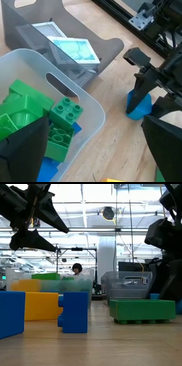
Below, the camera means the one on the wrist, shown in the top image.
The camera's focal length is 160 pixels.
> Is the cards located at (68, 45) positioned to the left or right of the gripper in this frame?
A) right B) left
B) left
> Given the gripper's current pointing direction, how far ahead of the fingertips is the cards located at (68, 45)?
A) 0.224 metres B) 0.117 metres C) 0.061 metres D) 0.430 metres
A) 0.224 metres
